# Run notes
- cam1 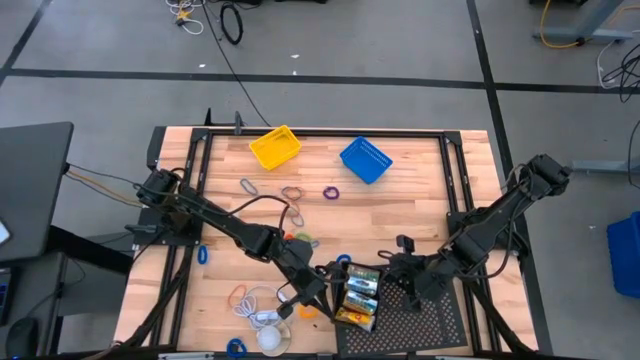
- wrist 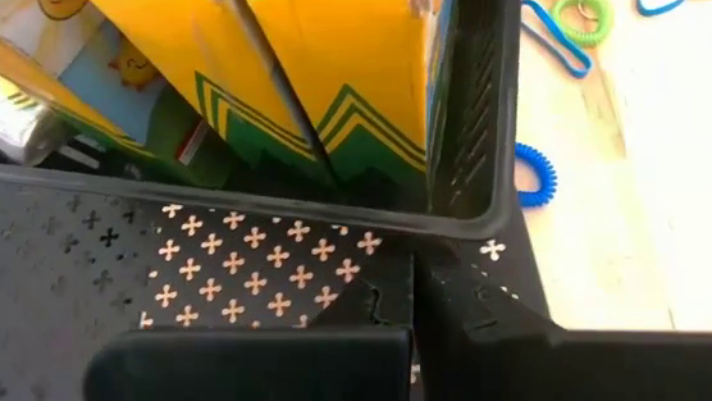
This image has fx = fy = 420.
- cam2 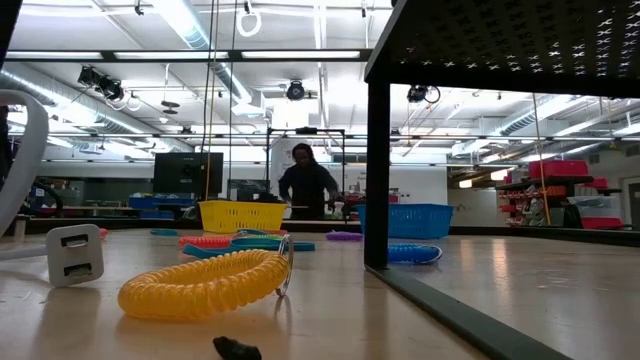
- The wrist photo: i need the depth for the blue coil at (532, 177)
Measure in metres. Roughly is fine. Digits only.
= 0.28
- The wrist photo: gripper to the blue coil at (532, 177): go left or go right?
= right
